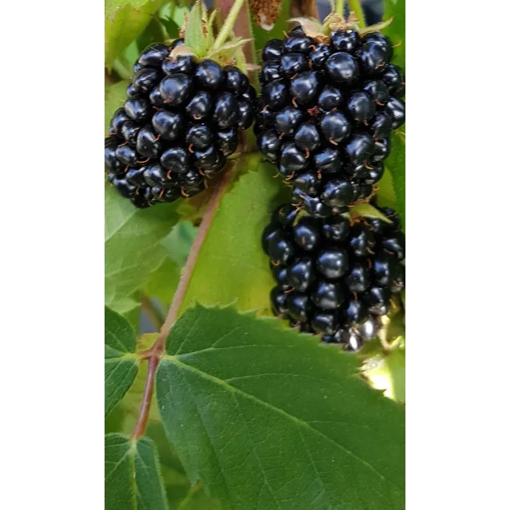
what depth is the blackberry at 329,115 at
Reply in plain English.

I'd estimate 0.116m.

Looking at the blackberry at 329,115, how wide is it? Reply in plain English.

My estimate is 0.023m.

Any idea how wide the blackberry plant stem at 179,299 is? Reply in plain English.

Roughly 0.002m.

